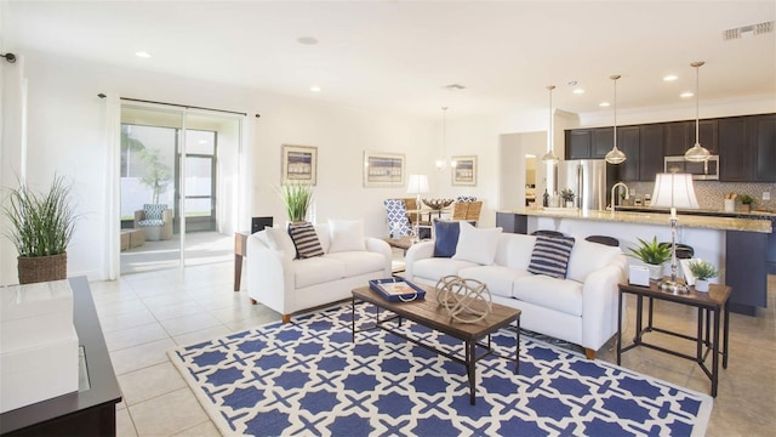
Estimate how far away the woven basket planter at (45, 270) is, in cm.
220.9
